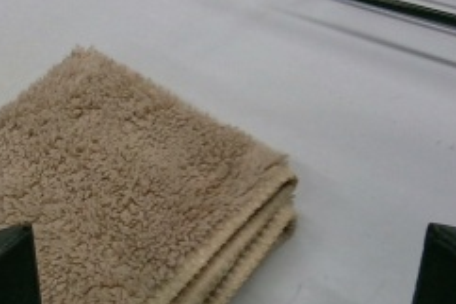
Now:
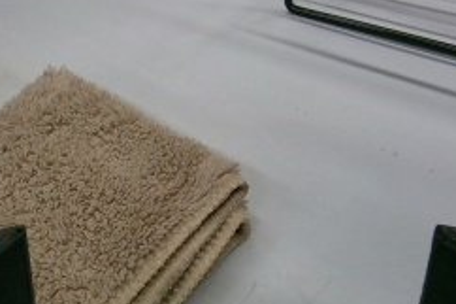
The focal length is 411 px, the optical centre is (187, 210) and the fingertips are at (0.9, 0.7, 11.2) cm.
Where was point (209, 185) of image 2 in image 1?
[255, 178]
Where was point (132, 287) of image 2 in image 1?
[173, 287]
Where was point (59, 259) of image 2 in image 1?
[92, 254]
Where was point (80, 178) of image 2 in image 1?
[112, 167]
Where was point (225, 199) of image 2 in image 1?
[273, 193]
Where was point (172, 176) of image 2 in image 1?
[214, 167]
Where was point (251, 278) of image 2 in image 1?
[297, 279]
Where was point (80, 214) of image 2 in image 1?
[113, 205]
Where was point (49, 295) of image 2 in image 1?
[83, 293]
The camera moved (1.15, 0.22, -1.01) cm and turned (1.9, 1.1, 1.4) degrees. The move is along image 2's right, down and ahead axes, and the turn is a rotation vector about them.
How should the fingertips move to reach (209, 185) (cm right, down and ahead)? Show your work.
Match in image 1: (255, 178)
Lens distortion: small
With the camera's turn undone = (255, 178) rotated by (-1.9, -1.1, -1.4) degrees = (246, 190)
Disparity in x = 246 − 209 = 37 px
Pixels from centre = 246 − 187 = 59 px
Depth = (focal length × move right − pixels from centre × move ahead) ÷ disparity = (411 × 1.15 − 59 × (-1.01)) ÷ 37 = (472.65 − (-59.59)) ÷ 37 = 532.24 ÷ 37 = 14.4 cm
Right of the camera = (x − centre x) × depth ÷ focal length = (209 − 187) × 14.4 ÷ 411 = 0.8 cm
Down from the camera = (y − centre y) × depth ÷ focal length = (185 − 210) × 14.4 ÷ 411 = -0.9 cm
Offset = (right, down, depth) − fingertips = (0.8, -0.9, 14.4) − (0.9, 0.7, 11.2) = (-0.1, -1.6, 3.2) cm
Between the fingers? no
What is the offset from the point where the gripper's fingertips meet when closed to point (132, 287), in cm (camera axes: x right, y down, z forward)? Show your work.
Match in image 1: (173, 287)
Lens distortion: small
With the camera's turn undone = (173, 287) rotated by (-1.9, -1.1, -1.4) degrees = (167, 302)
Disparity in x = 167 − 132 = 35 px
Pixels from centre = 167 − 187 = -20 px
Depth = (focal length × move right − pixels from centre × move ahead) ÷ disparity = (411 × 1.15 − (-20) × (-1.01)) ÷ 35 = (472.65 − 20.2) ÷ 35 = 452.45 ÷ 35 = 12.9 cm
Right of the camera = (x − centre x) × depth ÷ focal length = (132 − 187) × 12.9 ÷ 411 = -1.7 cm
Down from the camera = (y − centre y) × depth ÷ focal length = (287 − 210) × 12.9 ÷ 411 = 2.4 cm
Offset = (right, down, depth) − fingertips = (-1.7, 2.4, 12.9) − (0.9, 0.7, 11.2) = (-2.6, 1.7, 1.7) cm
Between the fingers? no
